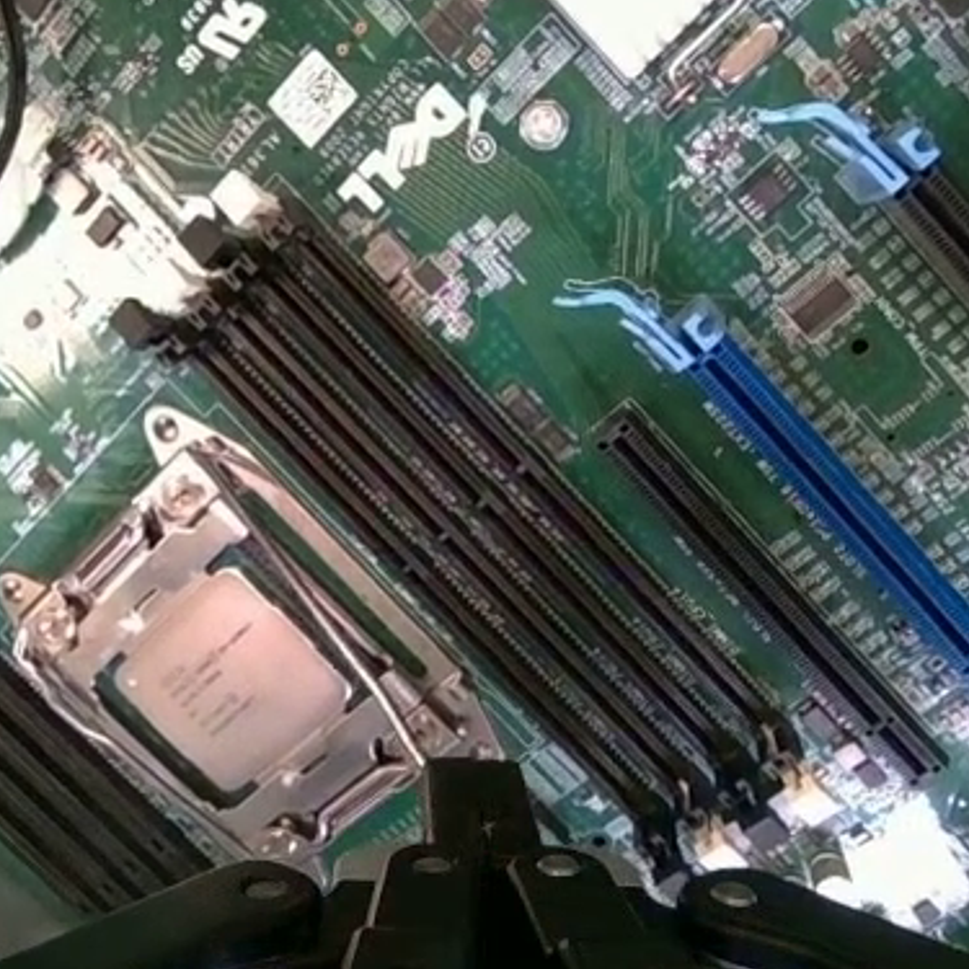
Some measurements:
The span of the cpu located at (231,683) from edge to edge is 4.0 centimetres.
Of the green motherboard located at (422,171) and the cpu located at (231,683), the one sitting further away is the cpu.
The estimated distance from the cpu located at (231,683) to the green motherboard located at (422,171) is 11.1 centimetres.
